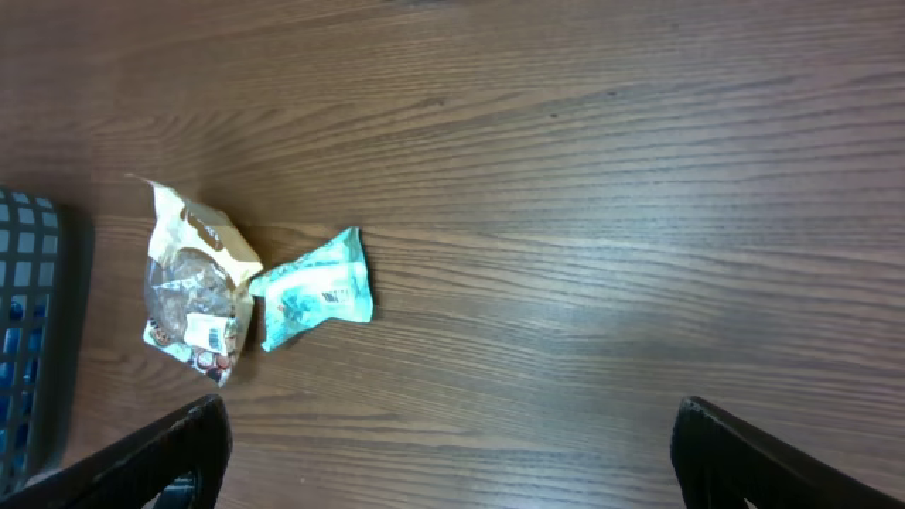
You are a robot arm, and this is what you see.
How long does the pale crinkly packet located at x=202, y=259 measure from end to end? 0.165 m
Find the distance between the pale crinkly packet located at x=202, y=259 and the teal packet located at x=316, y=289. 0.128 m
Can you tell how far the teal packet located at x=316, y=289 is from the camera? 0.400 m
